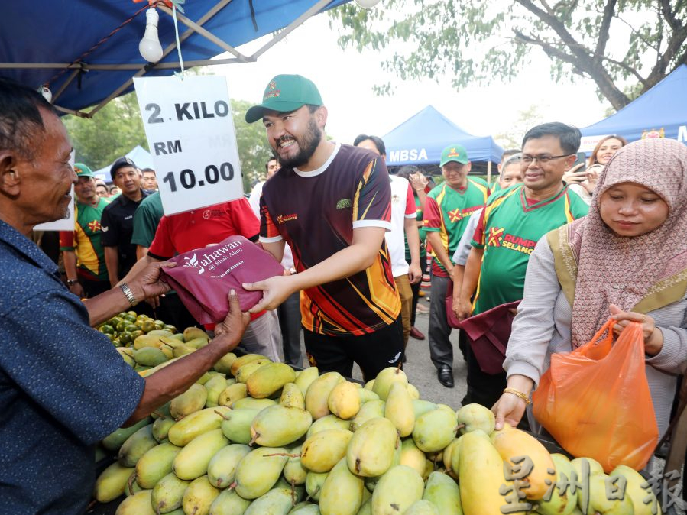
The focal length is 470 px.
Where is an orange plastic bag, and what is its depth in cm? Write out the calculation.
Pixel: (601, 400)
Edges: (593, 338), (610, 471)
Apparent size = √((610 − 593)² + (471 − 338)²) = 134 px
True size ≈ 28.0 cm
Depth = focal length × true size ÷ apparent size = 470 × 28.0 ÷ 134 = 98.2 cm
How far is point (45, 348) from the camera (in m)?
0.751
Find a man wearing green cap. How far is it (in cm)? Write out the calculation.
Pixel: (328, 234)
Edges: (289, 75), (367, 379)
Apparent size = √((367 − 289)² + (379 − 75)²) = 314 px
True size ≈ 100.1 cm
Depth = focal length × true size ÷ apparent size = 470 × 100.1 ÷ 314 = 149.8 cm
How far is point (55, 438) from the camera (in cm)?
83.7
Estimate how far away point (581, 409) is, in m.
1.013
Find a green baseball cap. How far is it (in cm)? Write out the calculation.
Pixel: (285, 95)
Edges: (247, 111), (315, 85)
Apparent size = √((315 − 247)² + (111 − 85)²) = 73 px
True size ≈ 21.8 cm
Depth = focal length × true size ÷ apparent size = 470 × 21.8 ÷ 73 = 140.4 cm
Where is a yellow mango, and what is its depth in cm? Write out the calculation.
Pixel: (534, 453)
Edges: (503, 427), (548, 487)
Apparent size = √((548 − 503)² + (487 − 427)²) = 75 px
True size ≈ 13.2 cm
Depth = focal length × true size ÷ apparent size = 470 × 13.2 ÷ 75 = 82.7 cm
